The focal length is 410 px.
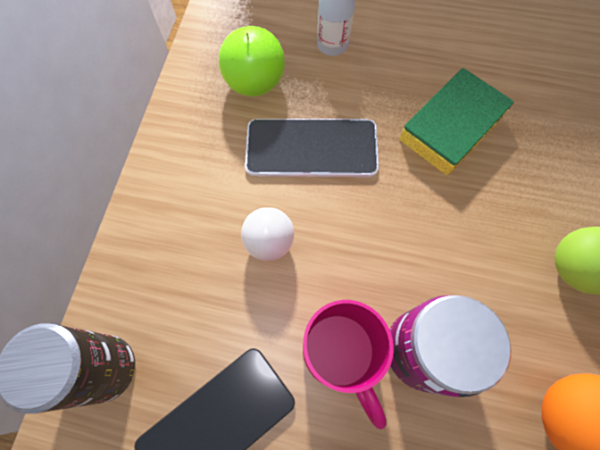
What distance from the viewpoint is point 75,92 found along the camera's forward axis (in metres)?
0.884

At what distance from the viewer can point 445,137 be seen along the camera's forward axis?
477 millimetres

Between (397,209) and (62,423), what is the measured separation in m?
0.419

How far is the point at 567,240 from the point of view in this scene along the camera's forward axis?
0.428 m

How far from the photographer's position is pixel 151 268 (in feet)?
1.502

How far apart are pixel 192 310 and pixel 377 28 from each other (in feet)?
1.455

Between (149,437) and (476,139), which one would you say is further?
(476,139)

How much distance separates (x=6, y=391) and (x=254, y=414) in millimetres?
210

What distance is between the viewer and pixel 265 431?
1.299ft

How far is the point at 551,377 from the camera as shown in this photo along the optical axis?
1.380ft

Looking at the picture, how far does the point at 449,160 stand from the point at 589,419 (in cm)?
27.0

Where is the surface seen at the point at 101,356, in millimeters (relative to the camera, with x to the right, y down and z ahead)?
(-170, 113, 348)

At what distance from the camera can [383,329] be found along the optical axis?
352mm

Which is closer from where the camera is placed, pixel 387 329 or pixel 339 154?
pixel 387 329

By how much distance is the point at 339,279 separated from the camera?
453mm

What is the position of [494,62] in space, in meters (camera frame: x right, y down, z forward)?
(0.254, -0.213, 0.550)

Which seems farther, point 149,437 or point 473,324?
point 149,437
